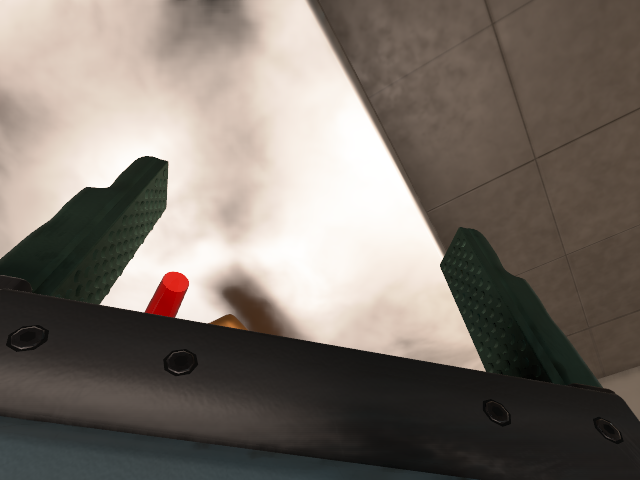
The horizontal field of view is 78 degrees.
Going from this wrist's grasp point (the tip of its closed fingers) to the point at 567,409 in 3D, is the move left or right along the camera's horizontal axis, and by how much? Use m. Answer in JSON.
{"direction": "right", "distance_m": 0.045}

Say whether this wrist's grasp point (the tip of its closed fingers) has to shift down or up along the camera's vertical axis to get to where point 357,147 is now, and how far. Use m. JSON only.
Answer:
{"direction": "up", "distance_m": 0.065}

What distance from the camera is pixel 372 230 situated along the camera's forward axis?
35.9 cm

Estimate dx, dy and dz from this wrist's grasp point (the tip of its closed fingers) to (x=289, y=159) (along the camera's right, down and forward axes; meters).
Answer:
(-0.023, -0.057, 0.169)

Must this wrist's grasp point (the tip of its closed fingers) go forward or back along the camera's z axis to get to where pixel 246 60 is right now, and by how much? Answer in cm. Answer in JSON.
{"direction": "forward", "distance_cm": 12.9}

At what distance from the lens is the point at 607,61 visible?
3.716 feet

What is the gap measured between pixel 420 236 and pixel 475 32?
0.985 m

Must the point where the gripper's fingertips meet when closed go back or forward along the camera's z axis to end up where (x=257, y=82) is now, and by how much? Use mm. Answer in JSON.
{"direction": "forward", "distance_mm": 137}

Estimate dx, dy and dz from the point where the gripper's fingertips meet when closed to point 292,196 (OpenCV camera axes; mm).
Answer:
(-22, -29, 187)

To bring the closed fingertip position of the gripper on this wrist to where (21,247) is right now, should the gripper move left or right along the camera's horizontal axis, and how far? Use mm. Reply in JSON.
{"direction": "left", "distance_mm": 63}

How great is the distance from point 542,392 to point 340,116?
0.264 meters

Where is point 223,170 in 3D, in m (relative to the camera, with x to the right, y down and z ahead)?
(-0.080, -0.058, 0.326)

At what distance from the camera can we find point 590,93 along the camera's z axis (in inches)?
46.46

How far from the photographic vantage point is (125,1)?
0.261 meters

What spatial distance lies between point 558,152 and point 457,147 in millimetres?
332

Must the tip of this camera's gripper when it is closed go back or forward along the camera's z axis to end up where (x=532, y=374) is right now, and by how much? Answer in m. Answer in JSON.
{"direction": "back", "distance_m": 0.052}

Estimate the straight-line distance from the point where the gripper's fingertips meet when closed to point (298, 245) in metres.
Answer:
0.216

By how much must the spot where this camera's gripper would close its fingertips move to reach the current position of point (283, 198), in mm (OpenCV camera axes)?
(-30, -27, 188)

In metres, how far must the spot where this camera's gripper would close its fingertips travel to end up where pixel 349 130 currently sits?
0.176

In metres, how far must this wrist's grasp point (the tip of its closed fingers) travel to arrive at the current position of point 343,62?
0.178
